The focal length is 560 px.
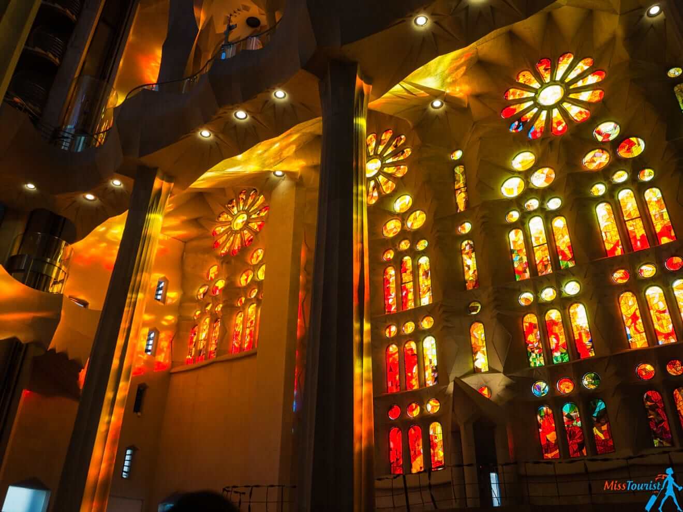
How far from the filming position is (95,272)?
1698cm

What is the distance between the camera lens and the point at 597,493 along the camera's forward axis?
32.2ft

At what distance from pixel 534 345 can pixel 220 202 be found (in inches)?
462

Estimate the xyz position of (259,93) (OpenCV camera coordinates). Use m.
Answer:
(-1.57, -3.12, 10.71)

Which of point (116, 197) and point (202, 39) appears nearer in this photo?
point (116, 197)

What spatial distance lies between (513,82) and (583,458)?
9.06 meters

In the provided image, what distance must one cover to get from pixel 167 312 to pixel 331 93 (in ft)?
38.8

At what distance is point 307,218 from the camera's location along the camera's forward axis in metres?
16.2

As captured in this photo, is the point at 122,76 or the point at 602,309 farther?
the point at 122,76

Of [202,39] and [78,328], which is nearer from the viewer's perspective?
[78,328]

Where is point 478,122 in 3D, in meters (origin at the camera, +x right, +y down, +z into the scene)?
(3.56, -3.47, 14.53)

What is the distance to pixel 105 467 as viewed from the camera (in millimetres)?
9820

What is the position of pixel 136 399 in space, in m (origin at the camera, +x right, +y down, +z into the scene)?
(-6.18, 4.33, 16.84)

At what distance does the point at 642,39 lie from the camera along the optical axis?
12.3m

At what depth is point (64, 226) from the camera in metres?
14.9

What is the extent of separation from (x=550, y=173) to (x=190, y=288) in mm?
12309

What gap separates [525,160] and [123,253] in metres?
9.74

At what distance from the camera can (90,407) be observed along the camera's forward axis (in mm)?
10039

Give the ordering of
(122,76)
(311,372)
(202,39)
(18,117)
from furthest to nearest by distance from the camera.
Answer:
(122,76)
(202,39)
(18,117)
(311,372)

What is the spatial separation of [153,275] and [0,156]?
6982 millimetres

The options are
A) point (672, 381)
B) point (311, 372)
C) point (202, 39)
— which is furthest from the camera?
point (202, 39)

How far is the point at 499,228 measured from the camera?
13.6 m

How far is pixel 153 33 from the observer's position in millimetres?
19906
